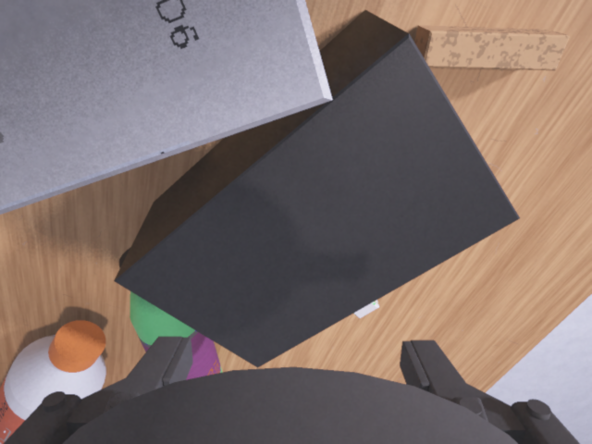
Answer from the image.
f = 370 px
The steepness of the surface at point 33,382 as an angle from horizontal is 45 degrees.
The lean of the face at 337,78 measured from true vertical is 0 degrees.
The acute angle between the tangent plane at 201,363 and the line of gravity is 41 degrees.
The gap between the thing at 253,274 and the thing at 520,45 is 5 millimeters.
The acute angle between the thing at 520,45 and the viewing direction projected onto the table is 84 degrees.
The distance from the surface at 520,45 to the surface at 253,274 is 151 millimeters.
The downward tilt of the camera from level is 55 degrees.
